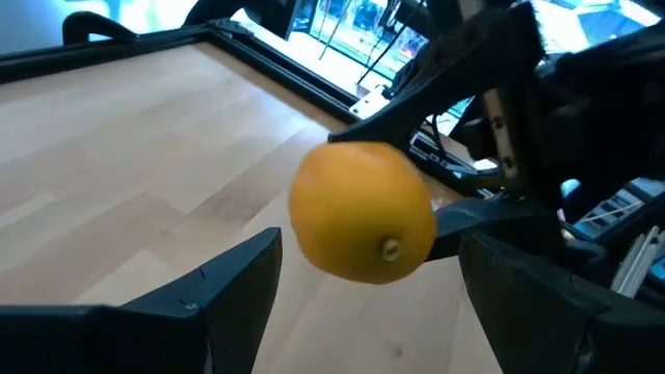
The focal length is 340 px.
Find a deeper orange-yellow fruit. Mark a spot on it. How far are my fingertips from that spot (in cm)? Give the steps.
Where the fingertips would meet: pixel (366, 249), depth ≈ 11.0 cm
Deeper orange-yellow fruit: pixel (364, 223), depth ≈ 11.6 cm
Ahead = object depth - fingertip depth = 11.6 - 11.0 = 0.6 cm
Right of the fingertips ≈ 0.0 cm
Down from the fingertips ≈ -0.8 cm
Distance = sqrt(ahead^2 + right^2 + down^2) = sqrt(0.6^2 + 0.0^2 + (-0.8)^2) = 1.0 cm
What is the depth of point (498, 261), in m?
0.083
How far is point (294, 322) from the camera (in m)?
0.285
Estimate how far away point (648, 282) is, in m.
0.532
